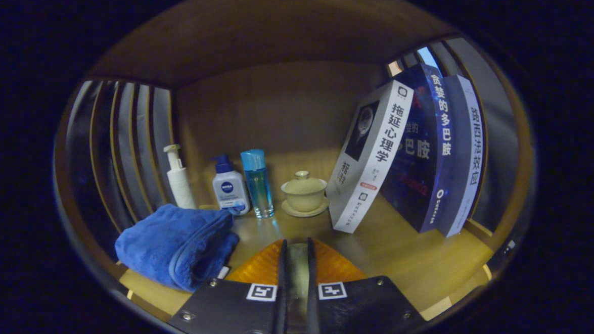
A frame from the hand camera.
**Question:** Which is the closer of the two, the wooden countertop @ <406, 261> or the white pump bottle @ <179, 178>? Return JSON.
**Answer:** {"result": "wooden countertop"}

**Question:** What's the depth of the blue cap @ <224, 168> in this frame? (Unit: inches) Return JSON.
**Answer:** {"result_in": 11}

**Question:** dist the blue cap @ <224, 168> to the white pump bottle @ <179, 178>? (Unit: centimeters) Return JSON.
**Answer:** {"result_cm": 10}

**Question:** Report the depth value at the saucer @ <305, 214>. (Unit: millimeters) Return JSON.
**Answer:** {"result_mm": 266}

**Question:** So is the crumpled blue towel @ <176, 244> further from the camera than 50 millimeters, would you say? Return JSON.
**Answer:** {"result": true}

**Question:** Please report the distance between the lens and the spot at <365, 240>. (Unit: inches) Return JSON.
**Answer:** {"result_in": 8}

